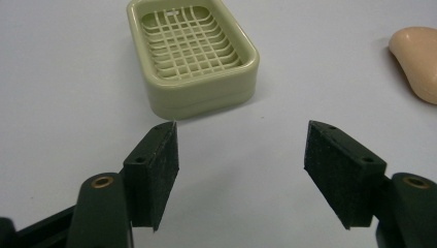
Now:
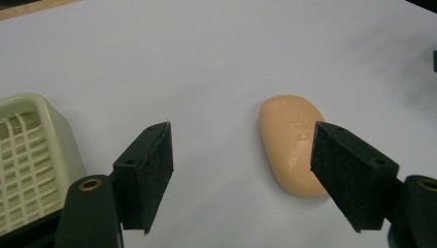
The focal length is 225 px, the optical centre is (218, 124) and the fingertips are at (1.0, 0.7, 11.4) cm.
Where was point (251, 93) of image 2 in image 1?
[373, 32]
